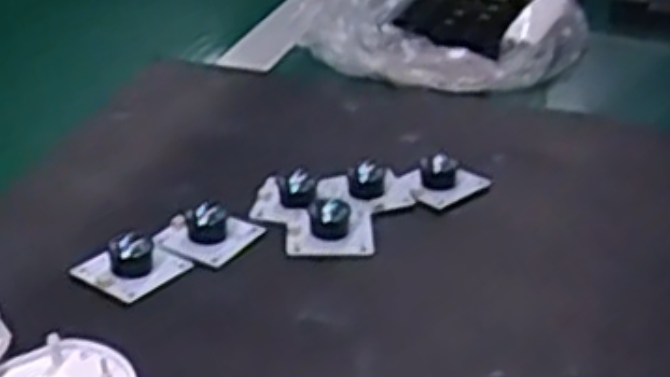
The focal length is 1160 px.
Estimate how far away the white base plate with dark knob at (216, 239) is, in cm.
59.7
